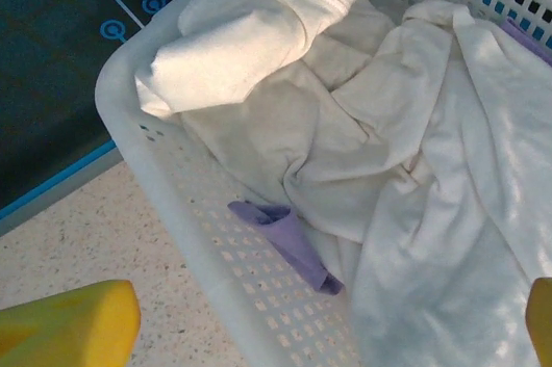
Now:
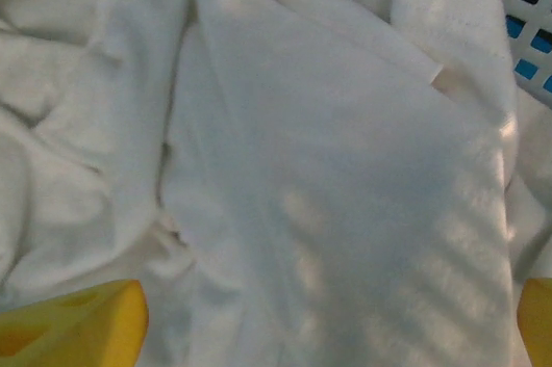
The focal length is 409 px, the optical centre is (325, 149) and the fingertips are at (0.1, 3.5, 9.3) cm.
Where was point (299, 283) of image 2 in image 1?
[513, 196]
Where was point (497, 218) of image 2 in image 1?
out of view
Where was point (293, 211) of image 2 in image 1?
[513, 163]
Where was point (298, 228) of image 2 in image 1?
[515, 171]
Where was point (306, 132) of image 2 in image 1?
[523, 129]
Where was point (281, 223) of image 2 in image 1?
[507, 167]
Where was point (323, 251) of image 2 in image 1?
[525, 186]
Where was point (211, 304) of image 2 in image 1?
[438, 208]
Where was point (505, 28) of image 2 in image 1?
out of view
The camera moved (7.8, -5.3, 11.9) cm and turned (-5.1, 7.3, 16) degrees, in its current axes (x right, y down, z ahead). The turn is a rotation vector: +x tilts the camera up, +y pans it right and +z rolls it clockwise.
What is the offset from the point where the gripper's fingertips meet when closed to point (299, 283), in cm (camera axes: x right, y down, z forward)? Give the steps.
Match in image 1: (513, 196)
Lens distortion: small
With the camera's turn undone = (513, 196) rotated by (5.1, -7.3, -16) degrees = (454, 115)
Shift in y = 115 − 283 = -168 px
Pixels from centre = 115 − 149 = -34 px
Depth = (focal length × move down − pixels from centre × move ahead) / shift = (409 × (-5.3) − (-34) × 11.9) / (-168) = (-2167.7 − (-404.6)) / (-168) = -1763.1 / (-168) = 10.5 cm
Right of the camera = (x − centre x) × depth / focal length = (299 − 325) × 10.5 / 409 = -0.7 cm
Down from the camera = (y − centre y) × depth / focal length = (283 − 149) × 10.5 / 409 = 3.4 cm
From the fingertips = (right, down, depth) − fingertips = (-0.7, 3.4, 10.5) − (0.1, 3.5, 9.3) = (-0.8, -0.1, 1.2) cm
Between the fingers? maybe
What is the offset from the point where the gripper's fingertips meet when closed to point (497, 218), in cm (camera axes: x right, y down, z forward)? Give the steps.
Match in image 1: out of view, so can't triangulate
Depth by eye ≈ 10.9 cm
Right of the camera = (x − centre x) × depth / focal length = (497 − 325) × 10.9 / 409 = 4.6 cm
Down from the camera = (y − centre y) × depth / focal length = (218 − 149) × 10.9 / 409 = 1.8 cm
From the fingertips = (right, down, depth) − fingertips = (4.6, 1.8, 10.9) − (0.1, 3.5, 9.3) = (4.5, -1.7, 1.6) cm
Between the fingers? no
